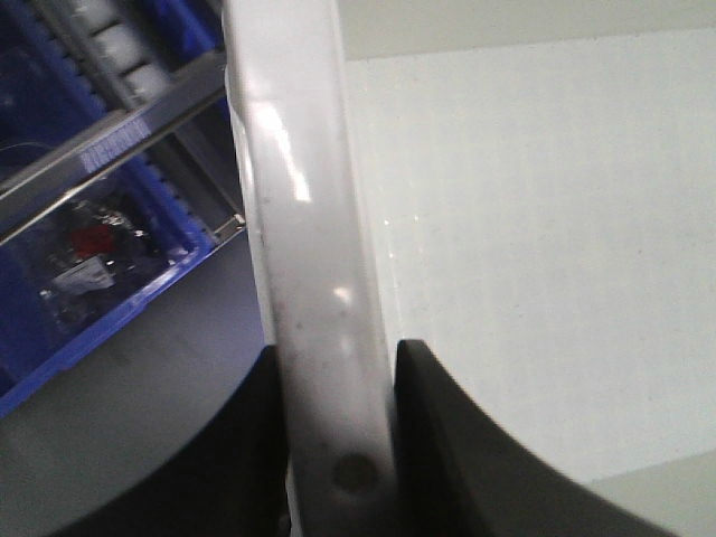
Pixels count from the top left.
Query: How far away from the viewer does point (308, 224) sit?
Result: 0.09 metres
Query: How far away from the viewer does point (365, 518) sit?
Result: 0.09 metres
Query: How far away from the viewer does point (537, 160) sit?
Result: 0.32 metres
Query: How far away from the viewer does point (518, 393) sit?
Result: 0.31 metres
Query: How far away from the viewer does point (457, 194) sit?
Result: 0.31 metres
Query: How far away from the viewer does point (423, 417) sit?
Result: 0.09 metres
